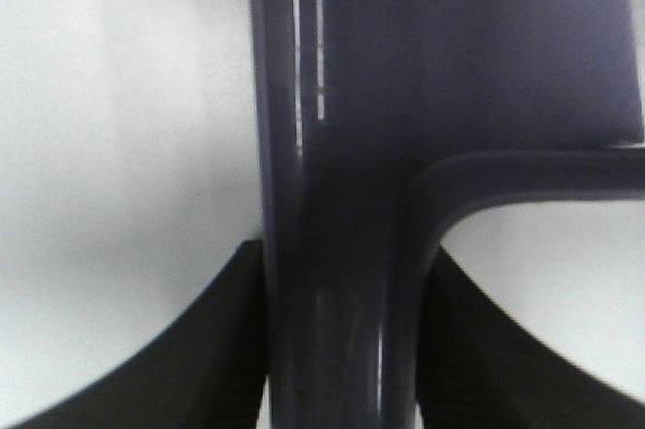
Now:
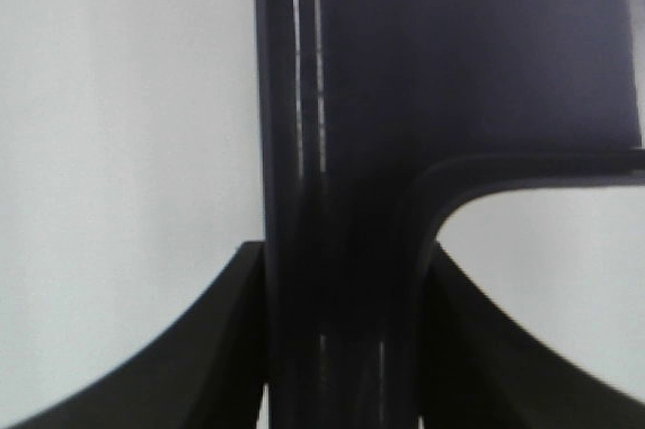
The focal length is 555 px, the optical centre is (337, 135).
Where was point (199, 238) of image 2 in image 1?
[56, 196]
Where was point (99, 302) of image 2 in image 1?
out of view
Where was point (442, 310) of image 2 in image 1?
on the gripper
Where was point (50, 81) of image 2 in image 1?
out of view
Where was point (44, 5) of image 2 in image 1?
out of view
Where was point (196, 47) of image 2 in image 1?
out of view
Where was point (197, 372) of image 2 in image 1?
on the gripper
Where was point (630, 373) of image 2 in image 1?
out of view
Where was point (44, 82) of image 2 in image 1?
out of view
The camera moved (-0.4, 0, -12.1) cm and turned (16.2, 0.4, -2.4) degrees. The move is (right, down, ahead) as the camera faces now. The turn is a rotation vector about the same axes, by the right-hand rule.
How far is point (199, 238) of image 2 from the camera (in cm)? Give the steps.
In image 1: (56, 196)
Lens distortion: small
Without the rotation = (56, 196) rotated by (-16.2, -0.4, 2.4) degrees = (25, 352)
Shift in x = 25 - 199 = -174 px
Pixels from centre = 25 - 337 = -312 px
Depth = (focal length * move right - pixels from centre * move ahead) / shift = (555 * (-0.4) - (-312) * (-12.1)) / (-174) = (-222 - 3775.2) / (-174) = -3997.2 / (-174) = 23.0 cm
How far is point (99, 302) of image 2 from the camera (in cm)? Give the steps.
In image 1: out of view, so can't triangulate
Depth ~ 22.8 cm
